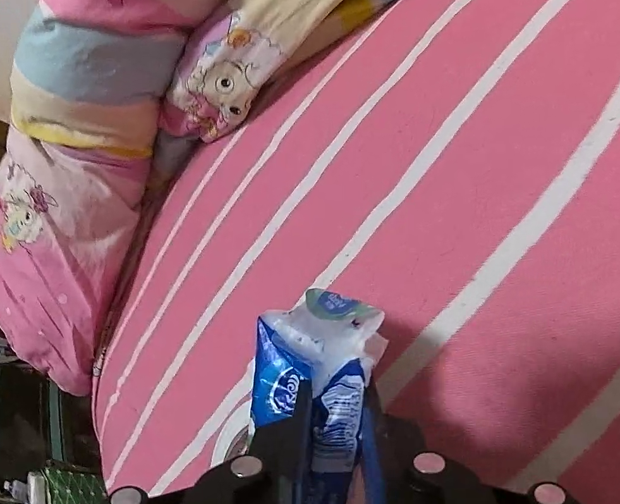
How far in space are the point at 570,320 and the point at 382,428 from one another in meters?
0.081

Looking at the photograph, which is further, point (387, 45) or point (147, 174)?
point (147, 174)

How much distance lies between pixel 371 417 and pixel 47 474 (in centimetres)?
120.8

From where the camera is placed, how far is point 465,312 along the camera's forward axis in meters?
0.142

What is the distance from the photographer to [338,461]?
0.097 m

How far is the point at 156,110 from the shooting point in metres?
0.348

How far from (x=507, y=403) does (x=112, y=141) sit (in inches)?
14.81

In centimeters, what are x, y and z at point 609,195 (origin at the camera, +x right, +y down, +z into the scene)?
(11.2, -2.5, 11.5)

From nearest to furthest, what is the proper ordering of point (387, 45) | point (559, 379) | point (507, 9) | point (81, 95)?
point (559, 379)
point (507, 9)
point (387, 45)
point (81, 95)

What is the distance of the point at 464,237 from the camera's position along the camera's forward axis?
154 mm

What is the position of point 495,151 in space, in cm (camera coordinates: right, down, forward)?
(8.2, -4.7, 15.8)

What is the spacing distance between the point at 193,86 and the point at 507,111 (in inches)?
10.13

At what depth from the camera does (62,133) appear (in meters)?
0.316

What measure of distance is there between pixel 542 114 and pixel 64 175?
0.398 meters

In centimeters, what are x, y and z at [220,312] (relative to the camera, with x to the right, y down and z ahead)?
(-6.0, 4.0, 25.7)

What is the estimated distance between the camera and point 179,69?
31.7 centimetres

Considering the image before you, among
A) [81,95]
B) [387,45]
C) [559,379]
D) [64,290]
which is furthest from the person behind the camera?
[64,290]

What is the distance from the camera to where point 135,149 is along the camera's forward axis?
1.178 ft

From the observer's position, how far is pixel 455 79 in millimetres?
190

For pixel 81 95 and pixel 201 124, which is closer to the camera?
pixel 81 95

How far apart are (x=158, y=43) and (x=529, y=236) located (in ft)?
1.046

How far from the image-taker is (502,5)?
0.186 meters

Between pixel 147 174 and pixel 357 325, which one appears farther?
pixel 147 174
